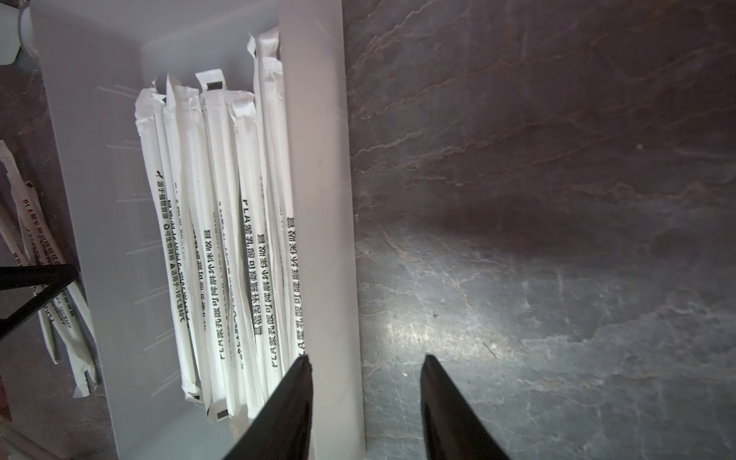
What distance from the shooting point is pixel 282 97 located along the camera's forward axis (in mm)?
151

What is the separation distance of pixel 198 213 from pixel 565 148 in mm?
231

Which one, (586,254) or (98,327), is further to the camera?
(98,327)

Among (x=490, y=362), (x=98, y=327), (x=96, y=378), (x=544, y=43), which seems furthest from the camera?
(x=96, y=378)

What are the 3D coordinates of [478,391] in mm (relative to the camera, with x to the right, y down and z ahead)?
(66, 88, 147)

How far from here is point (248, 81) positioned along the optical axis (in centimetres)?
16.9

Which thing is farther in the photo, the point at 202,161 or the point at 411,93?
the point at 202,161

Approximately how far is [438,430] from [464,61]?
14.4 cm

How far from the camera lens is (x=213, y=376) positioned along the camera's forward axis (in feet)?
0.701

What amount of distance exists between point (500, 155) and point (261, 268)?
0.519ft

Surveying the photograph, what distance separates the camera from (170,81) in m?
0.176

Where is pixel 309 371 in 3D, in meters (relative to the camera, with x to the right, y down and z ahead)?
(-0.019, 0.049, 0.093)

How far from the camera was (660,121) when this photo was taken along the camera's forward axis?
0.347 feet

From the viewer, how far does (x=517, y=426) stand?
0.143m

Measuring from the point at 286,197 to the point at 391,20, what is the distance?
108 millimetres

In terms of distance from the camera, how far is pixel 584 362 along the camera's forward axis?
0.127 m

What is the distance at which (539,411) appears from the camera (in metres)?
0.137

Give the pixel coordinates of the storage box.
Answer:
(318, 199)
